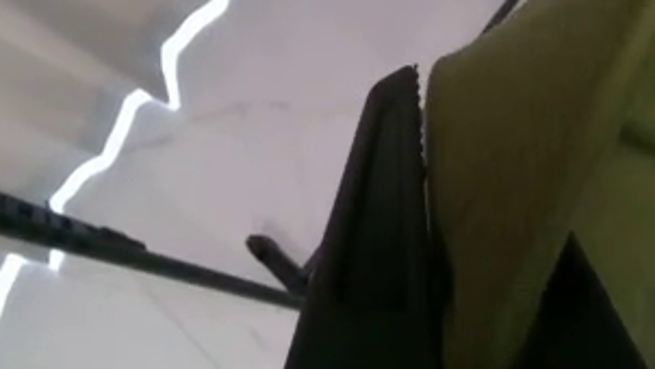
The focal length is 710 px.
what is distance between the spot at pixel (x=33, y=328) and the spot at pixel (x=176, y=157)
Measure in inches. roughly 17.7 in
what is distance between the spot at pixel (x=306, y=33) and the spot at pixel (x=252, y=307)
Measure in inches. roughly 21.1 in
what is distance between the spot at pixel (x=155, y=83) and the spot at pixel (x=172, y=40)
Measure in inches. roughly 4.2 in
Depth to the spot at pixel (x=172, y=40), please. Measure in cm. roughly 152.8 cm
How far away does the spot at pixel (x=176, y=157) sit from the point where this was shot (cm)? roughly 144.7 cm
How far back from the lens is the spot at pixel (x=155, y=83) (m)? roughly 1.506 m
